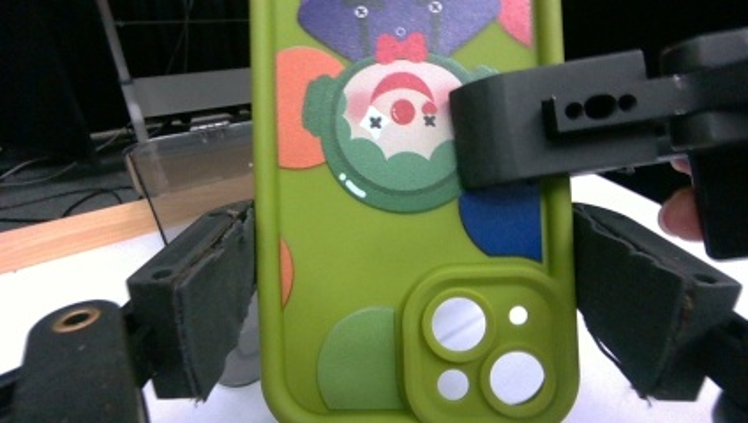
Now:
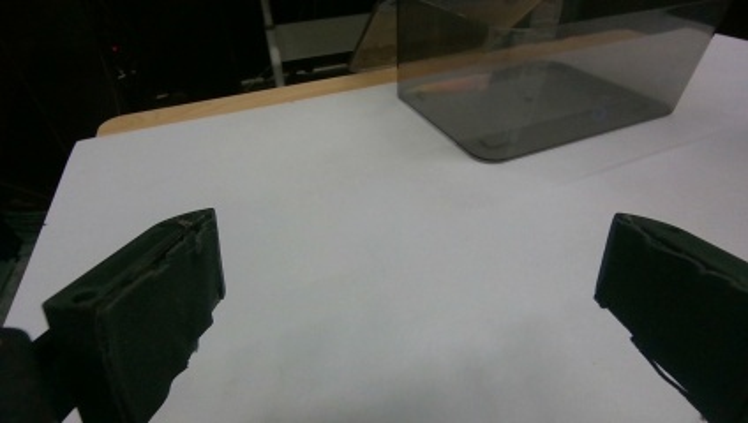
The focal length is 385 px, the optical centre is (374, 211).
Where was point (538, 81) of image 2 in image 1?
hidden
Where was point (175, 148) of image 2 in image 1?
out of view
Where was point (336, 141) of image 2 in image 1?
hidden
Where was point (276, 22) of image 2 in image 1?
[134, 75]
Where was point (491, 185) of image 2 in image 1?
out of view
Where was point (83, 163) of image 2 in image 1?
out of view
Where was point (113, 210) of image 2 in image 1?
out of view
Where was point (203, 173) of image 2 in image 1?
out of view
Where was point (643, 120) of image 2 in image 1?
hidden
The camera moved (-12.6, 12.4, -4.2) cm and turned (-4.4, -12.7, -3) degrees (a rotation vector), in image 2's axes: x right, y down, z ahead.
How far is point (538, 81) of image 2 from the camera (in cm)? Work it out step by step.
Match in image 1: hidden, so can't triangulate
Depth: about 26.5 cm
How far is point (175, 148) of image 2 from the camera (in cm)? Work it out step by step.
Match in image 1: out of view, so can't triangulate
Depth: about 33.3 cm
